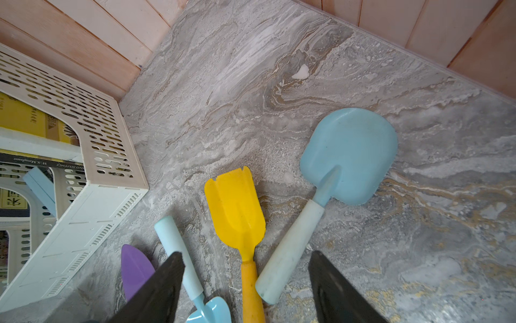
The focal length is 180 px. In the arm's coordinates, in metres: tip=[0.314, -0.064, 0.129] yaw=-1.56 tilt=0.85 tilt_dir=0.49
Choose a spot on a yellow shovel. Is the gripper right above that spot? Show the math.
Yellow shovel: at (235, 210)
Going straight down, the gripper lands at: (295, 239)
Error right in the image ≈ -0.079 m
Error up in the image ≈ 0.026 m
Image right, in the arm's axes = (cos(yaw), sin(yaw)) = (cos(-1.56), sin(-1.56)) = (0.011, -1.000)
Image up, in the arm's axes = (-sin(yaw), cos(yaw)) = (1.000, 0.011)
Move = error right · image right + error up · image up = -0.079 · (0.011, -1.000) + 0.026 · (1.000, 0.011) = (0.025, 0.079) m
Goal = tip + move = (0.314, -0.064) + (0.025, 0.079) = (0.339, 0.015) m
Length of the move = √(0.025² + 0.079²) = 0.083 m
Lined up (within 0.02 m)? 0.083 ≥ 0.02, so no
